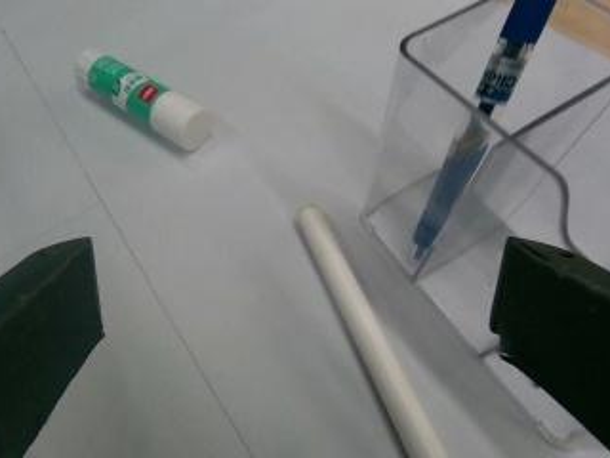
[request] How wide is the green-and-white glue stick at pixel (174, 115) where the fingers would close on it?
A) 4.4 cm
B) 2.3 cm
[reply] B
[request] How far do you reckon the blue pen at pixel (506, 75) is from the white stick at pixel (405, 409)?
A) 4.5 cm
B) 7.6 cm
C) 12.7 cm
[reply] C
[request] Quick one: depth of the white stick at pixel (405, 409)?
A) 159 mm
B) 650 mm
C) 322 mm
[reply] A
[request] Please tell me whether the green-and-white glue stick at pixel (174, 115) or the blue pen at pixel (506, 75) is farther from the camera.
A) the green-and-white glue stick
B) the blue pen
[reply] A
